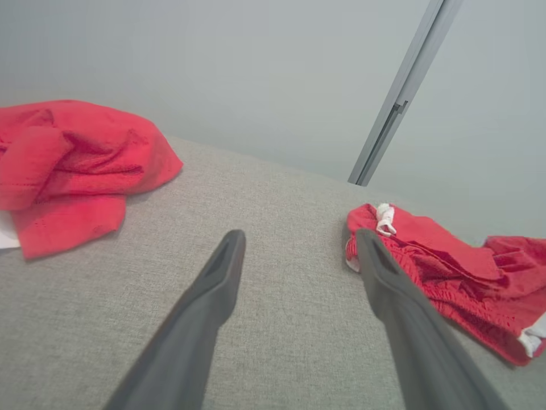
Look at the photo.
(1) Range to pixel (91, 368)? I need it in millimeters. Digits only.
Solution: 160
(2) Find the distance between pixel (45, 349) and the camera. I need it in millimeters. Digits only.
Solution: 163
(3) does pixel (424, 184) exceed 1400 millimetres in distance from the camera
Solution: no
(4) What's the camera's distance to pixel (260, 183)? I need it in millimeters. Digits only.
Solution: 377
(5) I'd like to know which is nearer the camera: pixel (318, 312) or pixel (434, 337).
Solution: pixel (434, 337)
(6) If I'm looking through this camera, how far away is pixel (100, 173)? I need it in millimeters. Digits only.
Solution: 251
